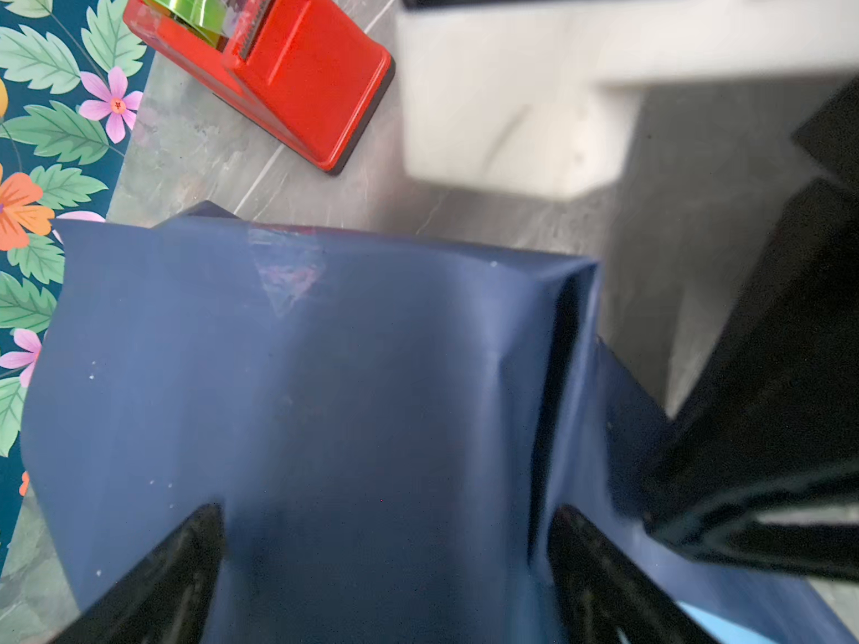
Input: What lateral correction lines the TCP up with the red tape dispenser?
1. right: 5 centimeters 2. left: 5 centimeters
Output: 2.
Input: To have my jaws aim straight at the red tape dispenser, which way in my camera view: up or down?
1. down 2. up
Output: 2.
